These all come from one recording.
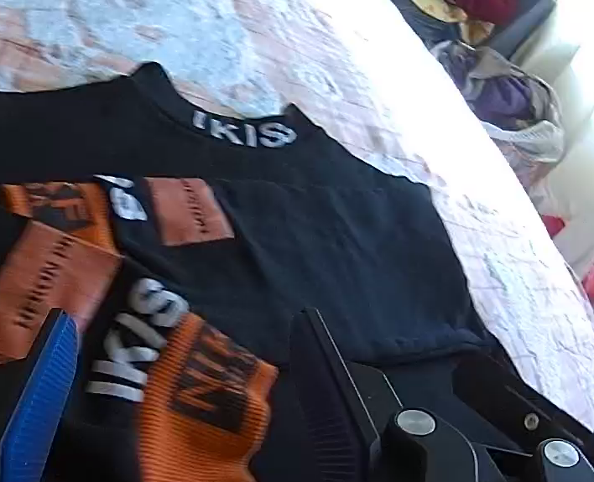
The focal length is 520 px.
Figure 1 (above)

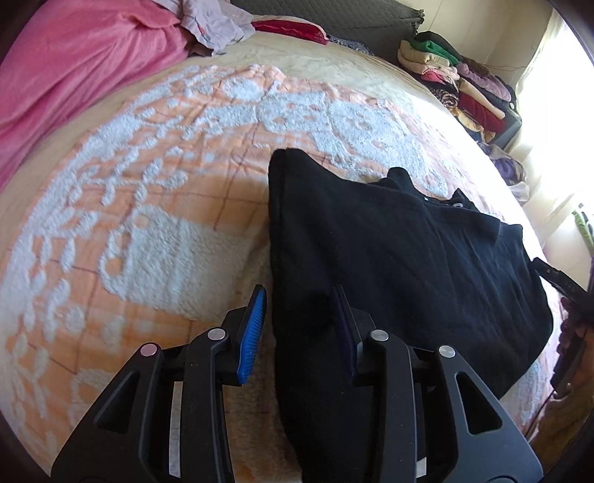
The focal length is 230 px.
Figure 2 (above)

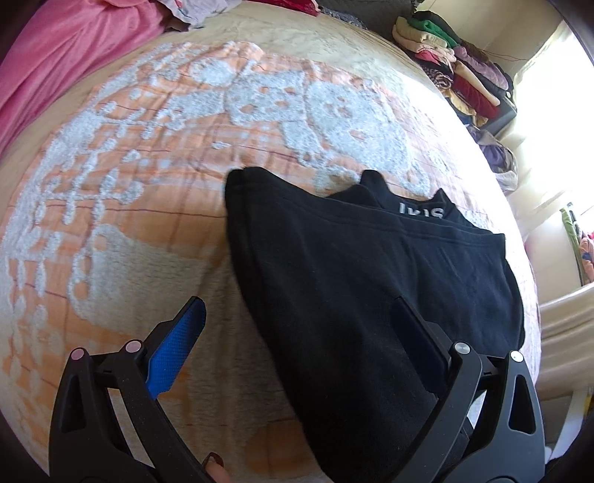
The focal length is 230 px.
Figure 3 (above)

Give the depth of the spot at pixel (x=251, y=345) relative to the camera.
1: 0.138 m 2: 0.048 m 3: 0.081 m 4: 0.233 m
1: 0.138 m
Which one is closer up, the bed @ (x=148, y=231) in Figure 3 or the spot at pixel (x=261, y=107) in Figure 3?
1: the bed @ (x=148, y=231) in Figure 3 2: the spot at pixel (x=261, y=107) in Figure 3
1: the bed @ (x=148, y=231) in Figure 3
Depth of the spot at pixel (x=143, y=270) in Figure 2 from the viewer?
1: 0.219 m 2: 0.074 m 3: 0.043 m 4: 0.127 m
4: 0.127 m
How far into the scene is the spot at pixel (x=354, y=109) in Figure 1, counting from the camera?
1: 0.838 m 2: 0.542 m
2: 0.542 m
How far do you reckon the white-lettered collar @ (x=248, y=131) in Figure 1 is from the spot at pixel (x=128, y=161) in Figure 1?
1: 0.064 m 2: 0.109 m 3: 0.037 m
2: 0.109 m
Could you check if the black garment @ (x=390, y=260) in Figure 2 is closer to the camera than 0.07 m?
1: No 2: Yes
1: No
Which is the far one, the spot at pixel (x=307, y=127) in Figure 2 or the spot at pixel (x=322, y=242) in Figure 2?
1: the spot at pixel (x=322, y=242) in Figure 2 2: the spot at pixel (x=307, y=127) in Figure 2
2: the spot at pixel (x=307, y=127) in Figure 2
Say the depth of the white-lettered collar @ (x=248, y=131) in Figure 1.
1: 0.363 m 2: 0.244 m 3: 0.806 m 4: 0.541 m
1: 0.363 m
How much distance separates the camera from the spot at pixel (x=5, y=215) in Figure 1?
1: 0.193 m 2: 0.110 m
1: 0.193 m
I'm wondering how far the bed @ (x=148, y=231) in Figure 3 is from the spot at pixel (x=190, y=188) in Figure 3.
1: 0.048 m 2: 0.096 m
1: 0.048 m
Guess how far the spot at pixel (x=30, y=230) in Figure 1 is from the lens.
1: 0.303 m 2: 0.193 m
2: 0.193 m
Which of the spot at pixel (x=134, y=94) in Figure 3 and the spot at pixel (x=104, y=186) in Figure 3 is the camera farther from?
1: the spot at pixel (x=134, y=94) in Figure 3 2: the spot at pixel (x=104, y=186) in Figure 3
1: the spot at pixel (x=134, y=94) in Figure 3
